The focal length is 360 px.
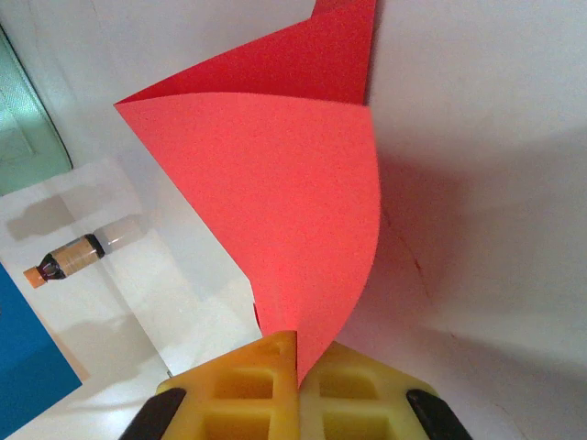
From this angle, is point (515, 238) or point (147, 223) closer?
point (515, 238)

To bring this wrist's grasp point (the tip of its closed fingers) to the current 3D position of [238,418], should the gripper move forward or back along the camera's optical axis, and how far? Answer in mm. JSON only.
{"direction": "back", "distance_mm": 35}

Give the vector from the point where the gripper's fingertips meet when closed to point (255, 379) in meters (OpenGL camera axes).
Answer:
(-0.009, 0.001, 0.022)

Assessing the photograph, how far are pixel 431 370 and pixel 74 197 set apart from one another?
54.1 centimetres

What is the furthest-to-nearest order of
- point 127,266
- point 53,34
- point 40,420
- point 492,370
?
point 40,420, point 127,266, point 53,34, point 492,370

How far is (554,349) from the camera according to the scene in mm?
82

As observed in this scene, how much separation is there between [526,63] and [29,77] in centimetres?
42.9

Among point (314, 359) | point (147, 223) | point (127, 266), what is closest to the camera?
point (314, 359)

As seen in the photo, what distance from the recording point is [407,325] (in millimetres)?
115

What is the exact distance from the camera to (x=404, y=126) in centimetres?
8.3

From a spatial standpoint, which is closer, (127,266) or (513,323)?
(513,323)

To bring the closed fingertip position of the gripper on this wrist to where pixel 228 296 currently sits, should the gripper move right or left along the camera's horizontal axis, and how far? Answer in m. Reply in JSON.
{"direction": "left", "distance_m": 0.041}

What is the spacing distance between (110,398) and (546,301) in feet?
2.475

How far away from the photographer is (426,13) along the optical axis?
68 millimetres

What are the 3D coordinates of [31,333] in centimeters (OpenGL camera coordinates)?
(-44.1, -19.2, -60.4)

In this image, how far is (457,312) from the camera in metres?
0.098

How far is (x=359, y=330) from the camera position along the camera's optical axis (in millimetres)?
137

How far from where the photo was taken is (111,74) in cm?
19.7

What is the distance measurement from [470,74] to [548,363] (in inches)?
2.73

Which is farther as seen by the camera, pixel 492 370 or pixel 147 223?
pixel 147 223

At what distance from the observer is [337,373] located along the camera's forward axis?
7.1 centimetres

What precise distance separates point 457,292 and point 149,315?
51.6 cm

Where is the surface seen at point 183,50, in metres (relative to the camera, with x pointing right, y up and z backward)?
(-0.040, 0.063, -0.133)

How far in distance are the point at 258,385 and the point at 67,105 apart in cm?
31.8

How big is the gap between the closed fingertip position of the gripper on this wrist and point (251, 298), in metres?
0.111

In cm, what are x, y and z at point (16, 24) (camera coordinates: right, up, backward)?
(-22.3, 15.9, -29.1)

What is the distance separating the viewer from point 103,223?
442 mm
